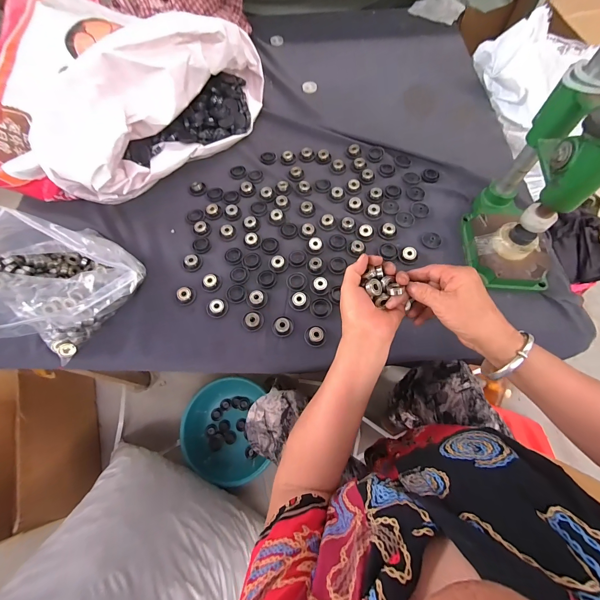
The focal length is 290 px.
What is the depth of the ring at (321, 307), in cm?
45.9
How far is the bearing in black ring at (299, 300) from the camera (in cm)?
46.2
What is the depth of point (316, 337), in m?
0.432
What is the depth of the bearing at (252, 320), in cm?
45.0
